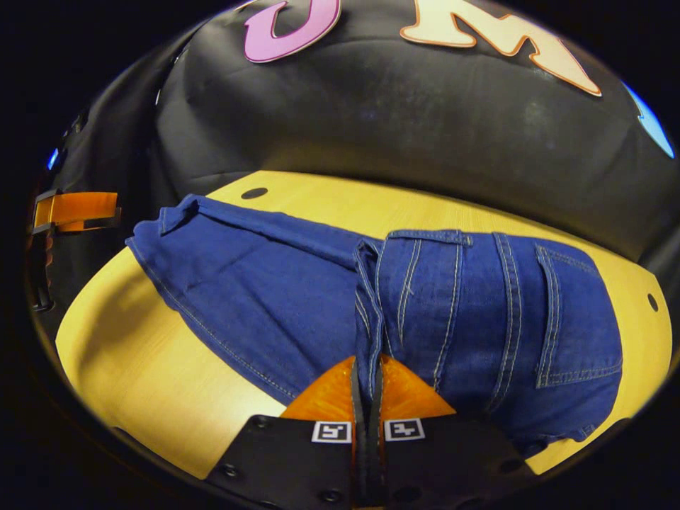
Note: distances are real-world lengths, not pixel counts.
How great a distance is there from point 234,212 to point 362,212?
193 mm

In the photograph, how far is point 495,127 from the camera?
216mm

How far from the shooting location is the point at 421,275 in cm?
13.7

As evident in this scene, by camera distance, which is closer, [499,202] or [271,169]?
[499,202]

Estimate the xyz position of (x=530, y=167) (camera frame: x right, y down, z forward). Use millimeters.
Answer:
(284, -158, 227)

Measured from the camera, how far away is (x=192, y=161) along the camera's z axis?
1.691 ft

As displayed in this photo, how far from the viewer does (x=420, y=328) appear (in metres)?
0.117

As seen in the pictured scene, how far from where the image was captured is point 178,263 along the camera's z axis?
0.743 ft

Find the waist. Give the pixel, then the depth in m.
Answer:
[366, 297], 0.148 m

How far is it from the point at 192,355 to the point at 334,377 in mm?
135

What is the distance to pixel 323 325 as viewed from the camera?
16.6 centimetres

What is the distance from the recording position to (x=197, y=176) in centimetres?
55.1

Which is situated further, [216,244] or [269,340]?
[216,244]

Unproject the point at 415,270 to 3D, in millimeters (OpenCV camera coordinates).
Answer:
(49, 12, 142)

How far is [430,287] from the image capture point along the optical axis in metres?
0.129

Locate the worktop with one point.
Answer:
(125, 361)

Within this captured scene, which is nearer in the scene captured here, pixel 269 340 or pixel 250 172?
pixel 269 340

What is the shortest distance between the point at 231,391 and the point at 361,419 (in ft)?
0.370

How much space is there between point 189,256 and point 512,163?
475 mm
